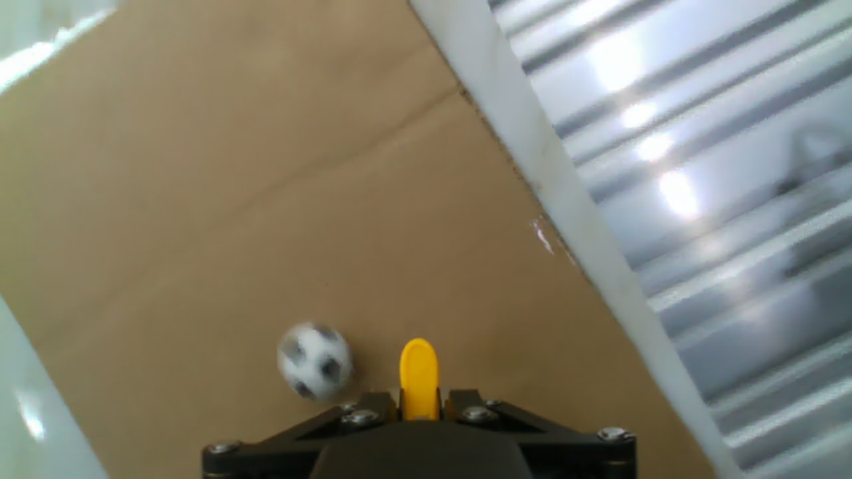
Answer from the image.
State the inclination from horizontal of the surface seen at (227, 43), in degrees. Roughly 1°.
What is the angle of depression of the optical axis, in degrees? Roughly 84°.
